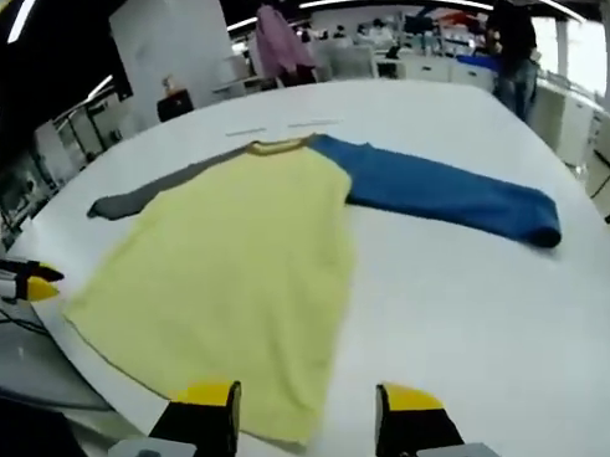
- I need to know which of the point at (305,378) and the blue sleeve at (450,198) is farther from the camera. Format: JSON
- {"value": "blue sleeve at (450,198)"}
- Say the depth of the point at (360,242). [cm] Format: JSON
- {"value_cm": 22.9}
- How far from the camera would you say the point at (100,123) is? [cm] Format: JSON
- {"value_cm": 373.4}
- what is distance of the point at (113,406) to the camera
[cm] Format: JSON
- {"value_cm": 14.3}
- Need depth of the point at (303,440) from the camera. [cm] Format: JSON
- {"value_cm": 11.4}
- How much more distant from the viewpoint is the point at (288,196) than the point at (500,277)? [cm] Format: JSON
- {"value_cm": 14.5}
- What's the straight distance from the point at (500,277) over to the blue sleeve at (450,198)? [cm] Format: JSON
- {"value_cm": 10.8}
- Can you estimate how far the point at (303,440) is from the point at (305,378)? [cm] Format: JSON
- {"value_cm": 4.0}
